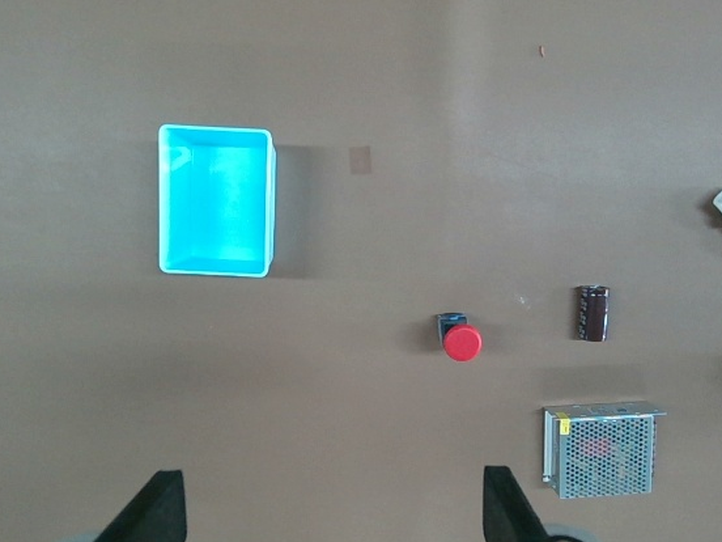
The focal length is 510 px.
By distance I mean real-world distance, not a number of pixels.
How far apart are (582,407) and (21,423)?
666 mm

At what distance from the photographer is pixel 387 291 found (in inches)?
22.92

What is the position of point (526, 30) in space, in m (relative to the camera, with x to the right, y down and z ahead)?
(0.180, -0.260, 0.552)

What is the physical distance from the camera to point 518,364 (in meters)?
0.59

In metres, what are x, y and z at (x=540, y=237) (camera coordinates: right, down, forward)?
(0.205, -0.038, 0.576)

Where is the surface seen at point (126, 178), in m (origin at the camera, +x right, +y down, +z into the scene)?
(-0.260, -0.102, 0.567)

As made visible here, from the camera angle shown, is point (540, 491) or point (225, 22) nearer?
point (225, 22)

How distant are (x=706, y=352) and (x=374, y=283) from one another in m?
0.41

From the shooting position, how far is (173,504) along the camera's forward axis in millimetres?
141

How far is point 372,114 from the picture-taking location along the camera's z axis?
1.842ft

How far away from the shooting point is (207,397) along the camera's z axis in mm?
594

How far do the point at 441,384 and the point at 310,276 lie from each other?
7.82 inches

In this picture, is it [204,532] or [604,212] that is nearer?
[604,212]

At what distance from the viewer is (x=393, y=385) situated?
594 millimetres

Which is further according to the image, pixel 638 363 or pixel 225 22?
pixel 638 363

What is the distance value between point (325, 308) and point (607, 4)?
453 mm

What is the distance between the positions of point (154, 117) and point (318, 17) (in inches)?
8.16

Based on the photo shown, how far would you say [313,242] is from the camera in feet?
1.89

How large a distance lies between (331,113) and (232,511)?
48.5 cm

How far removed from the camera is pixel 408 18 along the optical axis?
550 mm

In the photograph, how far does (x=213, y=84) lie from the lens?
21.93 inches
